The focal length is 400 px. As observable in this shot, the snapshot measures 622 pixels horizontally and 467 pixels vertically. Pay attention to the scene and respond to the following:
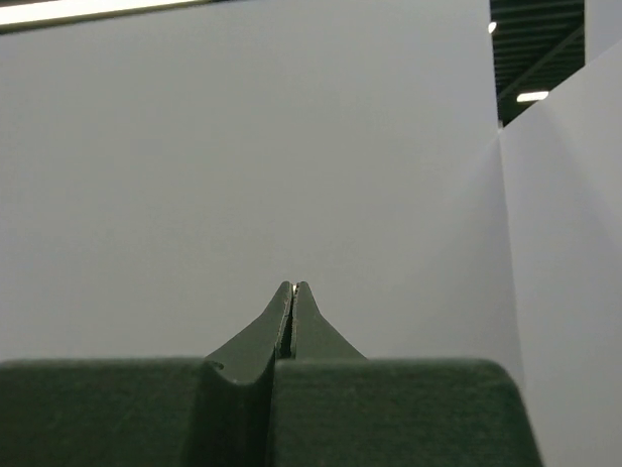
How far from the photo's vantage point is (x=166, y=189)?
704 millimetres

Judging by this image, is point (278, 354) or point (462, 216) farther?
point (462, 216)

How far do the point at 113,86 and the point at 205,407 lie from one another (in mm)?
801

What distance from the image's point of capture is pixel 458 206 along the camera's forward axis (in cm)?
68.3

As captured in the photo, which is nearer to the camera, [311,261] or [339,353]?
[339,353]

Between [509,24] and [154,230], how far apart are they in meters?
3.573

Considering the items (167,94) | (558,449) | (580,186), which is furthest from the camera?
(167,94)

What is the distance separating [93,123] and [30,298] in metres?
0.342

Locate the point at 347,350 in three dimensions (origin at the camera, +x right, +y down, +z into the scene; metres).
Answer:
(0.008, 0.025, 0.083)

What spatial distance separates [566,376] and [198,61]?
783 mm

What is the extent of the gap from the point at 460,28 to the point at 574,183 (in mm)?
340

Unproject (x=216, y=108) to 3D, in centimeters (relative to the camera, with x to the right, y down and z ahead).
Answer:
(-16.8, -22.1, 70.0)

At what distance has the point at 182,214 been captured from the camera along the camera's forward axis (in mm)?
703

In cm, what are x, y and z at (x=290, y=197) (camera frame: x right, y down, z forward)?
(-3.5, -6.3, 69.5)

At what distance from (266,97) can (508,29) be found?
3.392 metres

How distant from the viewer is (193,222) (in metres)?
0.703

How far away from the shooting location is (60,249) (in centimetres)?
71.4

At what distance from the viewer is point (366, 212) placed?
2.259ft

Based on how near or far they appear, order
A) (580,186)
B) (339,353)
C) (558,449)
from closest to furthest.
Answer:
(339,353) < (580,186) < (558,449)

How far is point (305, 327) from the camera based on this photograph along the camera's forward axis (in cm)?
9.9

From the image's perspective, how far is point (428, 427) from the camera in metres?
0.031

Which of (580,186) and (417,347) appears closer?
(580,186)

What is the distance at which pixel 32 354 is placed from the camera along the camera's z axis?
2.381ft
